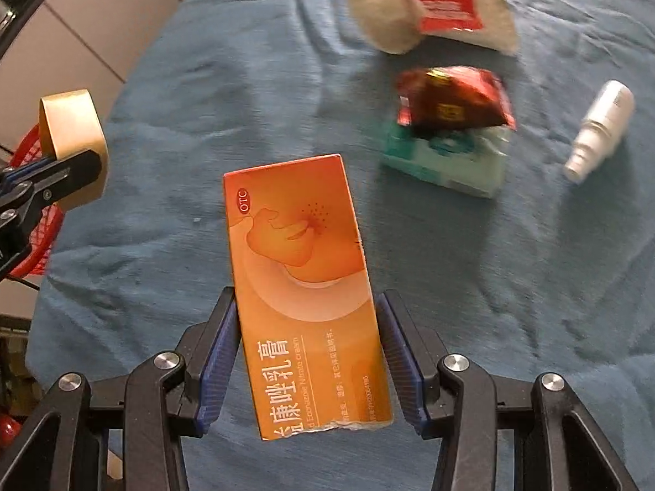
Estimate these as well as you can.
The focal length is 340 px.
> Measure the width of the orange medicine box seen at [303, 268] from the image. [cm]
Roughly 4.6cm
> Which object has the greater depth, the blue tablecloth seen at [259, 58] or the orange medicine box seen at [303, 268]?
The blue tablecloth
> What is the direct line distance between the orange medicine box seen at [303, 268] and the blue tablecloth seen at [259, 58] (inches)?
Roughly 8.3in
